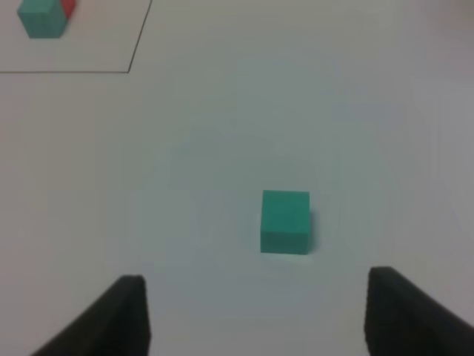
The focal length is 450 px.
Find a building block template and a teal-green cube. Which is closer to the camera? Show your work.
Building block template: at (44, 16), depth: about 56.0 cm
Teal-green cube: at (285, 223), depth: about 36.8 cm
Depths: 36.8 < 56.0
Closer to the camera: teal-green cube
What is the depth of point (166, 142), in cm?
47.1
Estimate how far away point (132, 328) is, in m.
0.104
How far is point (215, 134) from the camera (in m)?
0.476
